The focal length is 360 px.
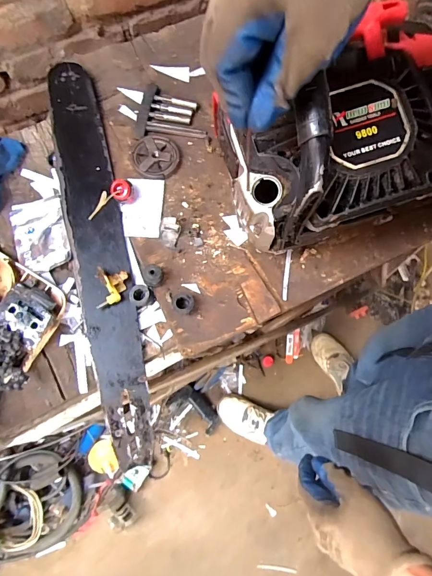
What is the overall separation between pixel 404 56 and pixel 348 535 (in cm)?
45.9

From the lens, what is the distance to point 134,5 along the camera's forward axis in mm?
671

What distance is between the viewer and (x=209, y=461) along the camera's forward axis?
3.763 ft

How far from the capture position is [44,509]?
1.076 meters

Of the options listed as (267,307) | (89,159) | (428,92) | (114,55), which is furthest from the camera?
(114,55)

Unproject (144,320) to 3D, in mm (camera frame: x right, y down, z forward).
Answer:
(-87, 40, 438)

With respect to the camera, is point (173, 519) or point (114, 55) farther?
point (173, 519)

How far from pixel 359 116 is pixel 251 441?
107.6cm

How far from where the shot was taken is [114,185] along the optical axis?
17.95 inches

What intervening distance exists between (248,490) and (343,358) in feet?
1.682

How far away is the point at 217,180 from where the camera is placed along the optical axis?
1.597 ft

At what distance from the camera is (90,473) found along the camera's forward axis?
1.101 meters

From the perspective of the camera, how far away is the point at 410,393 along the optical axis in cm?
46.2

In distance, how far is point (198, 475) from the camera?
112.9 cm

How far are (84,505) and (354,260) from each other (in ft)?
3.661

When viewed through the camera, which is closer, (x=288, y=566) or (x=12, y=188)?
(x=12, y=188)

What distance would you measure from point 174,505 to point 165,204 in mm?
988

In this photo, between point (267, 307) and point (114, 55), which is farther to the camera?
point (114, 55)

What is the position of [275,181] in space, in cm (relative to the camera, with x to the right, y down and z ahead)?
(5.7, -10.1, 34.2)

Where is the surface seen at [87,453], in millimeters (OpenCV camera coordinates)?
(-396, 511, 1110)

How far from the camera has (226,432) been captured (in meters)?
1.178

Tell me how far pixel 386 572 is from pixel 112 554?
1019 mm

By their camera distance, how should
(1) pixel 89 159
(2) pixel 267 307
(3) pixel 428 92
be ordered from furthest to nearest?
(1) pixel 89 159 → (2) pixel 267 307 → (3) pixel 428 92
